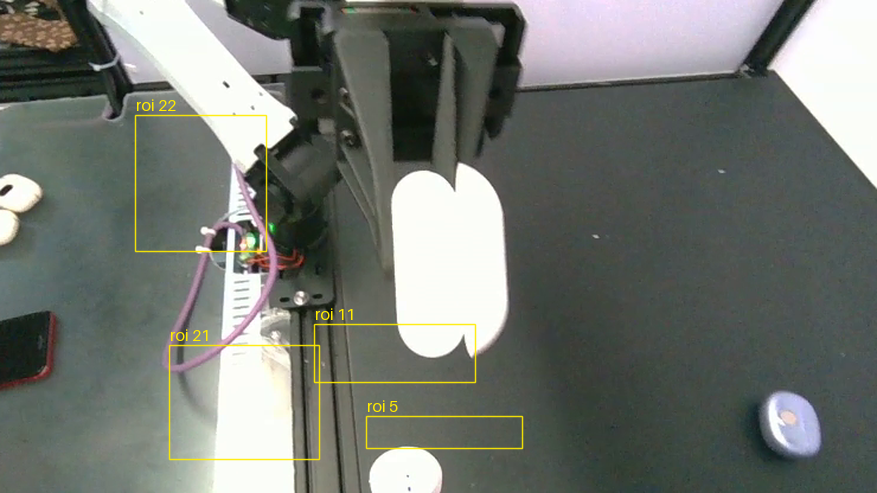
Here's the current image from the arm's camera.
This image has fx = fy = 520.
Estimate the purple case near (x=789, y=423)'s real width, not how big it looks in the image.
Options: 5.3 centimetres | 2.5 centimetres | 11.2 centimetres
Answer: 5.3 centimetres
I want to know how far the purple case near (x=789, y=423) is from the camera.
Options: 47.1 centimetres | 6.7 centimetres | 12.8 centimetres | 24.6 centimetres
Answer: 47.1 centimetres
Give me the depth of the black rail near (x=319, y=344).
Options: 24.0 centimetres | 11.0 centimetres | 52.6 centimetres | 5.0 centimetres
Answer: 52.6 centimetres
